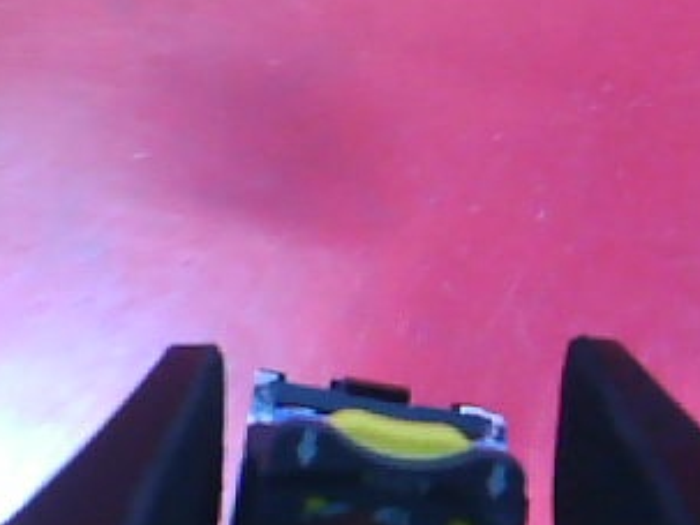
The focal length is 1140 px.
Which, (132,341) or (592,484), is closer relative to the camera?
(592,484)

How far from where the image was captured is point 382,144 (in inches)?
7.18

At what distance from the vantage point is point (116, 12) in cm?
18.1

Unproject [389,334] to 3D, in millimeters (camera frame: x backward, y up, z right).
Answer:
(-186, -11, 6)

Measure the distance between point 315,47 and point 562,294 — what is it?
0.185 ft

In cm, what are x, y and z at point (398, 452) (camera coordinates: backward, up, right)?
(-10.9, -1.8, 0.5)

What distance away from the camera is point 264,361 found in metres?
0.19

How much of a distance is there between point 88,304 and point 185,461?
94mm

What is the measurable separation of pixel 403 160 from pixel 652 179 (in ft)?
0.13

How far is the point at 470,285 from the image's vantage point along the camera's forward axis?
0.606 ft

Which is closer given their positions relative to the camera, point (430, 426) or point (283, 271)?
point (430, 426)

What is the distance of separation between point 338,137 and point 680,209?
0.06 m

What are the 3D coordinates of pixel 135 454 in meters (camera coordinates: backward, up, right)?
(-0.094, -0.015, -0.017)

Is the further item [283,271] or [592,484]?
[283,271]

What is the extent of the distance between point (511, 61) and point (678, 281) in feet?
0.14

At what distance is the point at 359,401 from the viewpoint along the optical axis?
116 mm

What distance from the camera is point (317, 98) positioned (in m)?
0.18

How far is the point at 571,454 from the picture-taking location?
111 millimetres

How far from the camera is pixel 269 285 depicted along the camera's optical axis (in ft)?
0.61

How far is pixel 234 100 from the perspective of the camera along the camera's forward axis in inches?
7.18
